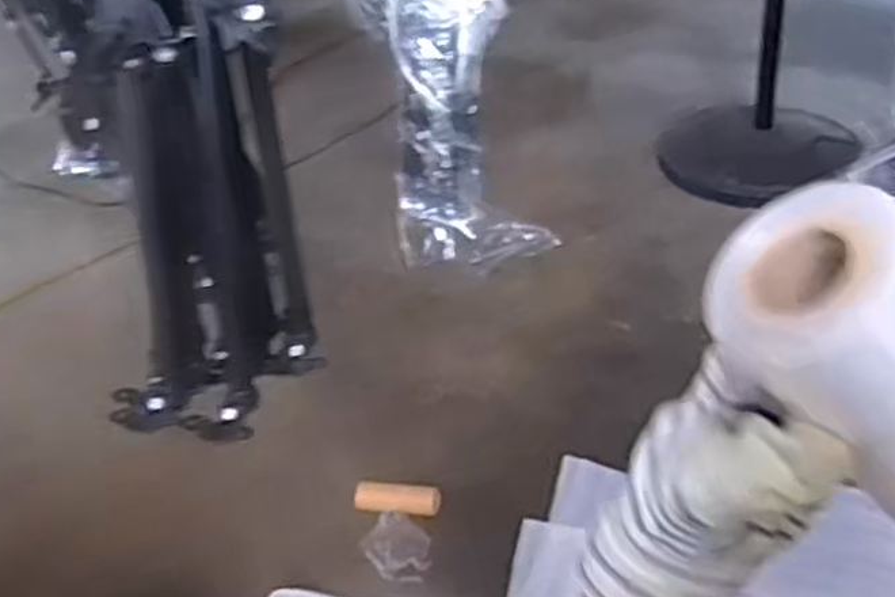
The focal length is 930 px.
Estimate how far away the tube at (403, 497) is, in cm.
116.2
